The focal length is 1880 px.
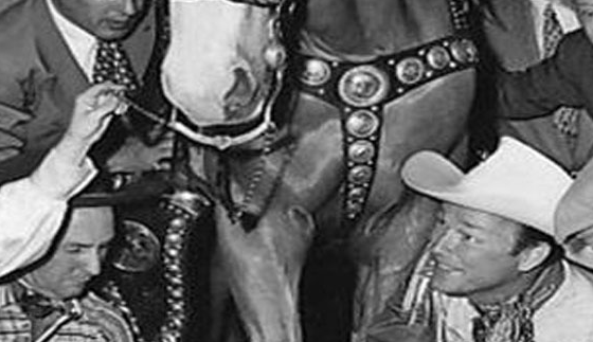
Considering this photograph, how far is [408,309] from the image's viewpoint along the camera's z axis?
9.81 feet

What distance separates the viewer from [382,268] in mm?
3020

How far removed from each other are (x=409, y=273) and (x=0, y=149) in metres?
0.72

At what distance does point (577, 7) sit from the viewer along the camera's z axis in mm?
3354

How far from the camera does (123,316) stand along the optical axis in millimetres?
3107

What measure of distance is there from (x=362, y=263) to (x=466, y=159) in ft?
0.78

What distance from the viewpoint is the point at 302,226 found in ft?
9.51

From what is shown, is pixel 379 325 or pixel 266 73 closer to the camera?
pixel 266 73

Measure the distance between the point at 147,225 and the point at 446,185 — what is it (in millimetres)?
611

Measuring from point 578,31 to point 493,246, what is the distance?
809 mm

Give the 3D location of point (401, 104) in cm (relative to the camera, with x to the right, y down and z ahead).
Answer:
(16, -10, 282)

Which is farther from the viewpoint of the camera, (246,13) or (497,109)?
(497,109)

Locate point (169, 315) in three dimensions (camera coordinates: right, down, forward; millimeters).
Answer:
(-210, 238, 3115)

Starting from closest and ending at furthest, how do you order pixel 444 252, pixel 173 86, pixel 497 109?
pixel 173 86, pixel 444 252, pixel 497 109

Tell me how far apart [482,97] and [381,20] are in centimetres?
49

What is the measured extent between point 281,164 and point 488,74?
0.63 m

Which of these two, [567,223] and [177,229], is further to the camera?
[177,229]

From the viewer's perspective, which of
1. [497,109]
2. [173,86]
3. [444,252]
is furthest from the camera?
[497,109]

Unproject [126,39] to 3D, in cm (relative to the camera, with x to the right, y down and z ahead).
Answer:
(-29, -22, 319)

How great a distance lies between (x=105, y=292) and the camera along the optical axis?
3159 millimetres

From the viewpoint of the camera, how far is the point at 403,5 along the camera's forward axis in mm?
2858

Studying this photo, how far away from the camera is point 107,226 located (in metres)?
3.00

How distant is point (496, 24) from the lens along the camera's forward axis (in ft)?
12.5
